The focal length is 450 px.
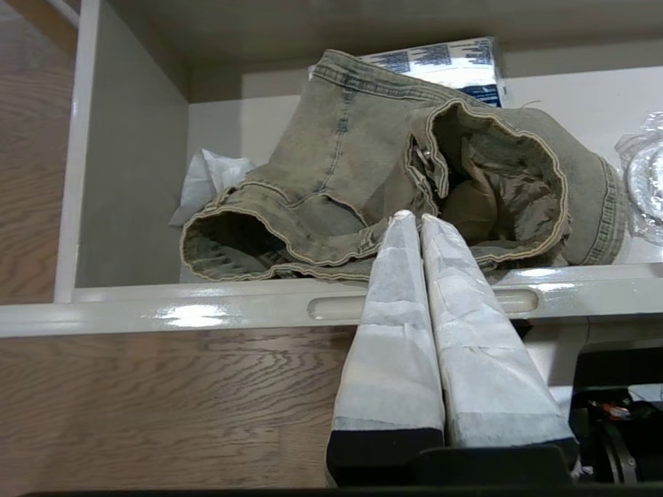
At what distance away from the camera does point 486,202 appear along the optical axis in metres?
0.286

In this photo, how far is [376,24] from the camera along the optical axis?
455mm

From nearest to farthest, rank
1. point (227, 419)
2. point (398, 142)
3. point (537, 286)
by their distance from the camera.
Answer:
point (537, 286) → point (398, 142) → point (227, 419)

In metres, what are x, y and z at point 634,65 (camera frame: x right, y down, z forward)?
(0.325, -0.198, 0.457)

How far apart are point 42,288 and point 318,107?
0.796 metres

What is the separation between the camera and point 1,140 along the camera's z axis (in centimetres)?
105.2

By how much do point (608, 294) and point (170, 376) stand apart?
0.809 metres

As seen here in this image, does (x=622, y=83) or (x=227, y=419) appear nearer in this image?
(x=622, y=83)

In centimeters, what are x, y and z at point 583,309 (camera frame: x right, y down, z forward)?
(15.2, 3.7, 26.0)

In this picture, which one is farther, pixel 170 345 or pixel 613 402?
pixel 170 345

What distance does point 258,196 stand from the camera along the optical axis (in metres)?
0.342

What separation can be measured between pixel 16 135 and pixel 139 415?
0.661 metres

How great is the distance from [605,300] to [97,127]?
0.391 metres

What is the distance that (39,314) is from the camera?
31.8 cm

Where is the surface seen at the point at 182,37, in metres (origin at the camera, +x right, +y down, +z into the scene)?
(-0.150, -0.215, 0.479)

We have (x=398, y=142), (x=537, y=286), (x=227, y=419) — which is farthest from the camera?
(x=227, y=419)

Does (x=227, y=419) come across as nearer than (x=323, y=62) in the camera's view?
No

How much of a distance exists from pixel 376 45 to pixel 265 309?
33.3cm

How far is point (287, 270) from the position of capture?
0.310 metres

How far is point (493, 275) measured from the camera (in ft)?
0.890

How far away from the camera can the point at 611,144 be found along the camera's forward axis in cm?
44.6

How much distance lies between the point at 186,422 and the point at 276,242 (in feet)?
2.095

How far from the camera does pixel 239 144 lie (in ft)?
1.675
